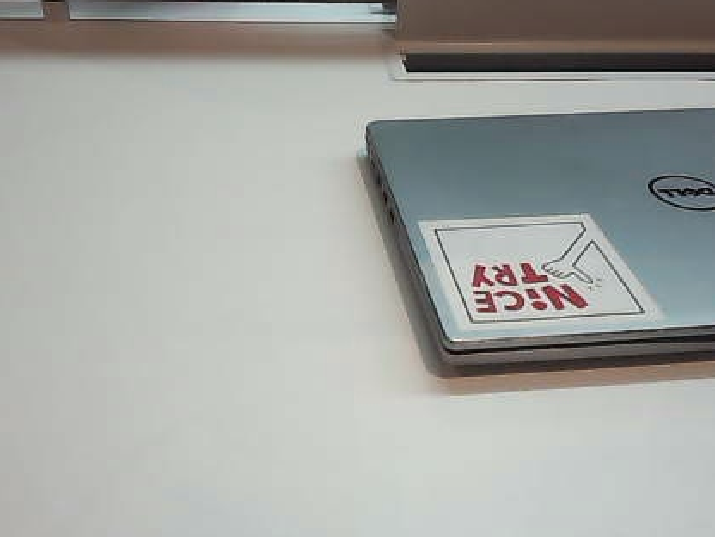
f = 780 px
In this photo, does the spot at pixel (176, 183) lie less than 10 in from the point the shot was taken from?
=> No.
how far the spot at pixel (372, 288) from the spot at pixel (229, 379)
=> 3.6 in.
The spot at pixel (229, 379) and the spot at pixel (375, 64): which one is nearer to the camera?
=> The spot at pixel (229, 379).
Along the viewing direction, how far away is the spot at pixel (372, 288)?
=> 15.1 in.
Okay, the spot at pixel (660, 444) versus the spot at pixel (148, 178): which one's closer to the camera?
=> The spot at pixel (660, 444).
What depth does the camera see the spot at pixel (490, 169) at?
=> 17.7 in.
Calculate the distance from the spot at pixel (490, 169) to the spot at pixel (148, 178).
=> 8.1 in.
